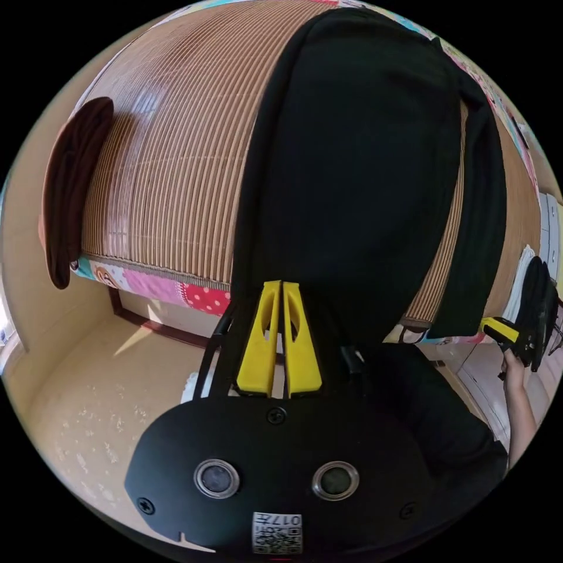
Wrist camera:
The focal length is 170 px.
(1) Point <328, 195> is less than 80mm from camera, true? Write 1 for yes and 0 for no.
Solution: 0
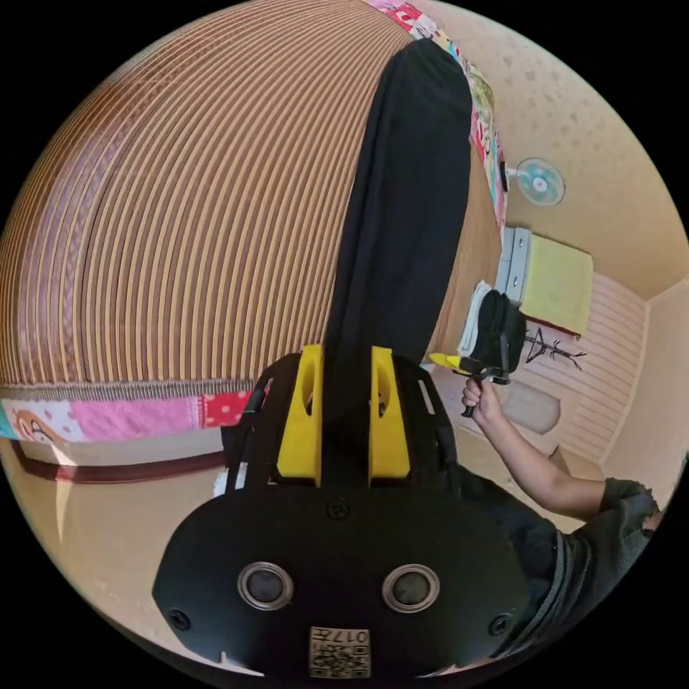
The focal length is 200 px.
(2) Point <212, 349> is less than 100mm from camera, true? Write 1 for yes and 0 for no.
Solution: 0
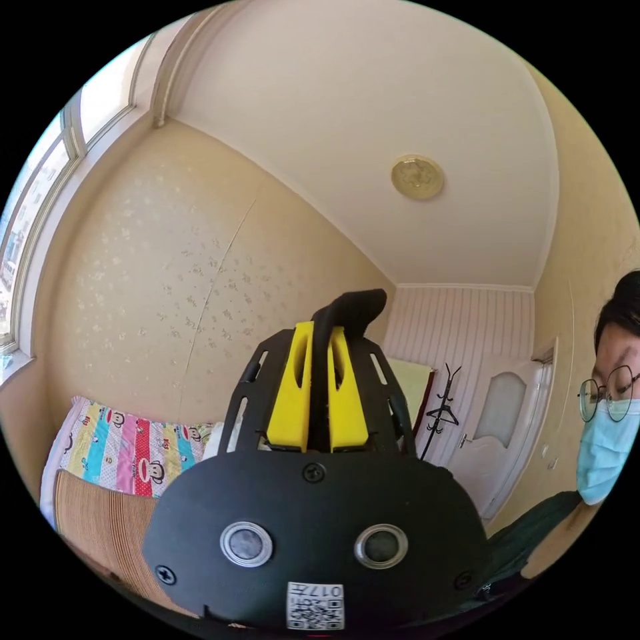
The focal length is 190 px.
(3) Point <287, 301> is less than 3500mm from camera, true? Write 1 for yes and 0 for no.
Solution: 1
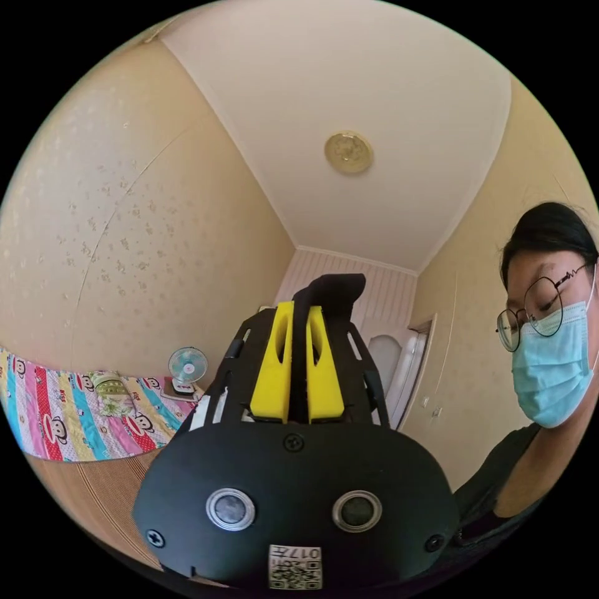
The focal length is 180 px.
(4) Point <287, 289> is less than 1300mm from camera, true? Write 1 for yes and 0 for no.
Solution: 0
